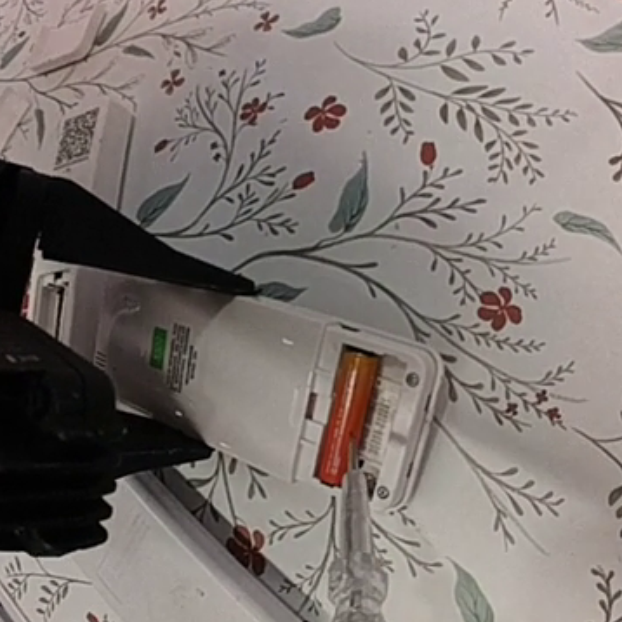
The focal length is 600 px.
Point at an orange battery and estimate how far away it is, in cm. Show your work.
Location: (358, 367)
Edges: (329, 485), (362, 354)
Apparent size = √((362 - 329)² + (485 - 354)²) = 135 px
True size ≈ 4.2 cm
Depth = focal length × true size / apparent size = 600 × 4.2 / 135 = 18.7 cm
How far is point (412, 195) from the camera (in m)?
0.202
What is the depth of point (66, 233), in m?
0.146
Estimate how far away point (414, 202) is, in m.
0.201
